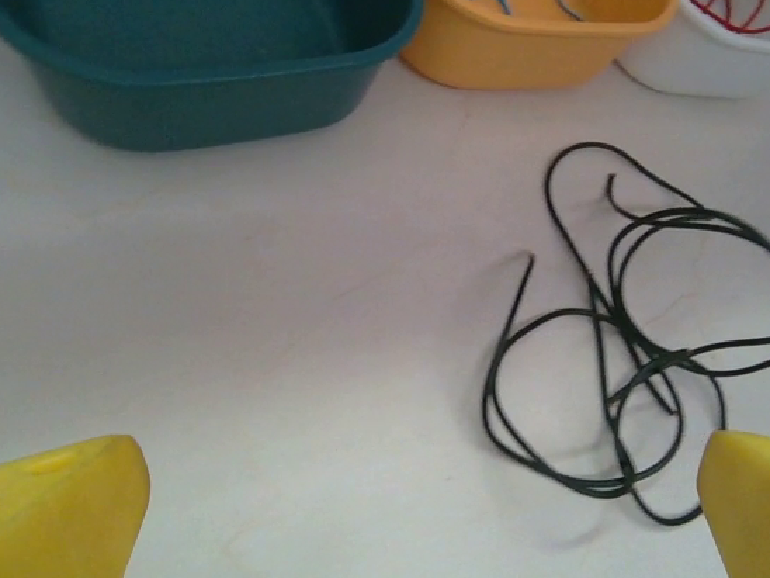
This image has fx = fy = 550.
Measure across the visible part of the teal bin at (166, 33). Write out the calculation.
Real size ≈ 13.9 cm
Opposite edges: (2, 35), (410, 35)
Apparent size = 410 - 2 = 408 px
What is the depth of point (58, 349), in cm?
19.6
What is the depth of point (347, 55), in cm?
20.9
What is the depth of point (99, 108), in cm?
19.3
